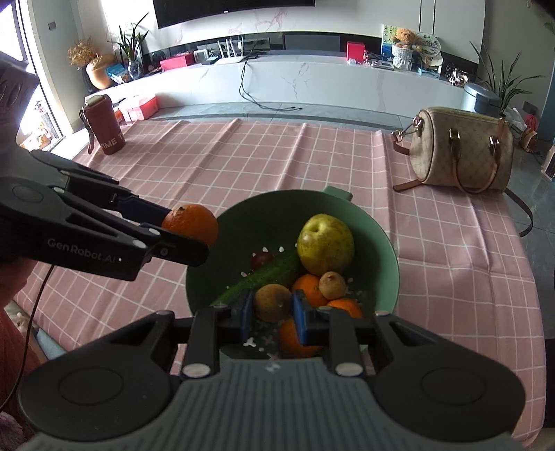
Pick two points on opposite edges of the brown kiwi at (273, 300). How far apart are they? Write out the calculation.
Actual size ≈ 2.1 cm
Endpoints: (273, 283), (273, 322)
Size in pixels = 322 - 283 = 39 px
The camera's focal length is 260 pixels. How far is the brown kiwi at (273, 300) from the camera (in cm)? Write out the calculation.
Depth = focal length · actual size / size in pixels = 260 · 2.1 / 39 = 14.0 cm
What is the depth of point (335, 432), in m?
0.037
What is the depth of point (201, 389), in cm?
4.8
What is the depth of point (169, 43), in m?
1.599
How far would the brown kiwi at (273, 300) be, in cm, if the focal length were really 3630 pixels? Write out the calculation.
Depth = focal length · actual size / size in pixels = 3630 · 2.1 / 39 = 195.5 cm
